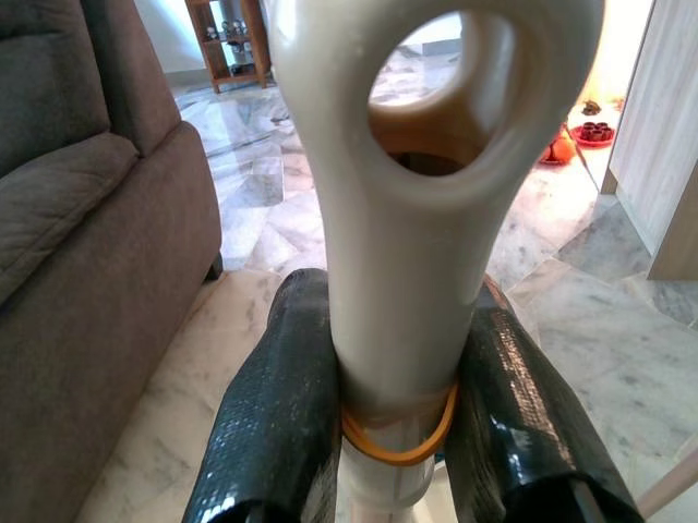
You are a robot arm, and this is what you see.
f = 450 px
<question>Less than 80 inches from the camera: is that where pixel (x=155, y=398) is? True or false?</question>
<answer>true</answer>
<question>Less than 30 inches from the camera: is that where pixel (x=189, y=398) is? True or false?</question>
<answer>false</answer>
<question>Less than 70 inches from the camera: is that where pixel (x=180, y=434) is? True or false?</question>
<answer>true</answer>
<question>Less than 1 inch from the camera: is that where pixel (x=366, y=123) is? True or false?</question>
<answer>false</answer>
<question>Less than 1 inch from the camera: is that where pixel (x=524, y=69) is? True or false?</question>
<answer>false</answer>
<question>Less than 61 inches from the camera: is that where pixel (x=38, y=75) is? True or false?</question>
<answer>true</answer>
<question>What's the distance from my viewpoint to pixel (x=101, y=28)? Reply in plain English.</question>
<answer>The camera sees pixel (x=101, y=28) at a depth of 33.5 inches.</answer>
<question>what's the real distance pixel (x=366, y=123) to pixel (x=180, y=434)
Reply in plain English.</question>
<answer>A straight line from pixel (x=366, y=123) to pixel (x=180, y=434) would be 39.6 inches long.</answer>
